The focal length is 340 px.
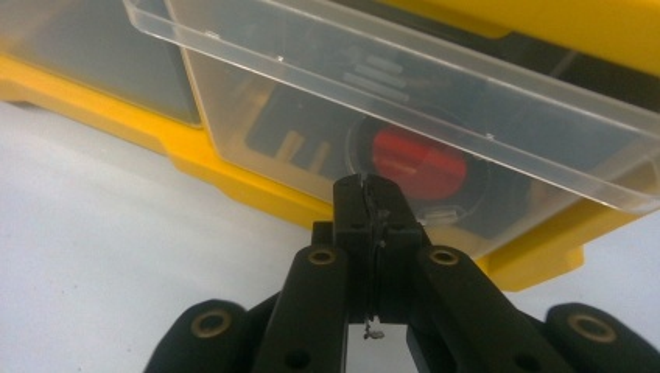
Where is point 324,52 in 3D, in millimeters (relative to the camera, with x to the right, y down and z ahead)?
(-1, -31, 77)

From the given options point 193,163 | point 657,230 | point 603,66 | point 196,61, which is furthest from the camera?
point 657,230

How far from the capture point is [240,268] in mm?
143

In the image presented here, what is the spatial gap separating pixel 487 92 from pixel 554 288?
0.128 metres

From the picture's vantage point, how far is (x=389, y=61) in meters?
0.073

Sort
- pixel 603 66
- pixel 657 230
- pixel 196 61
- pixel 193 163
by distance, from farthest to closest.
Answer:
pixel 657 230 > pixel 193 163 > pixel 196 61 > pixel 603 66

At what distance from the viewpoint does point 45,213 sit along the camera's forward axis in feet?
0.474

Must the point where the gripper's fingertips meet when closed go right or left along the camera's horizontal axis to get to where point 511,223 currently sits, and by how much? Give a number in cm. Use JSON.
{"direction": "right", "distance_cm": 5.0}

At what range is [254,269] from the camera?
5.64 inches

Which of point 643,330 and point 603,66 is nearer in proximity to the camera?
point 603,66

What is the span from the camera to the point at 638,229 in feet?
0.582

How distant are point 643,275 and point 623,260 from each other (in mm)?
10

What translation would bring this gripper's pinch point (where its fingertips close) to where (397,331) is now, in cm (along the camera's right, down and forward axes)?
(1.7, 5.0, 1.8)

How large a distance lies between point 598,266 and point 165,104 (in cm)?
21.2

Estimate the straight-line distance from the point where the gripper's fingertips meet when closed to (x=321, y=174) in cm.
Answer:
2.0

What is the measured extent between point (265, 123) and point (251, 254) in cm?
6.1

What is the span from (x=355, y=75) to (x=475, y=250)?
7.4cm

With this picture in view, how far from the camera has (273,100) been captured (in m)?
0.105

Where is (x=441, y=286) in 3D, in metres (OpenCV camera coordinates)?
(0.020, 0.018, 0.060)

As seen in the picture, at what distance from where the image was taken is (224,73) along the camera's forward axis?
0.102 meters

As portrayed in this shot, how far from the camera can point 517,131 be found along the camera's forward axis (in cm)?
7.6

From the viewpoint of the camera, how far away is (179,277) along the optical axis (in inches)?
5.44

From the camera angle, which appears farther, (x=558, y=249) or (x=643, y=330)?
(x=643, y=330)

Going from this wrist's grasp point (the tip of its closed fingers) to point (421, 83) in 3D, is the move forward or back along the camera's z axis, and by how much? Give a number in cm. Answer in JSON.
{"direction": "back", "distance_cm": 3.7}

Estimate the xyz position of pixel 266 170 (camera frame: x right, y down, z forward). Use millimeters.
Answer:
(-25, -6, 135)

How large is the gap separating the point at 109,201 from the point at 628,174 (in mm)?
181
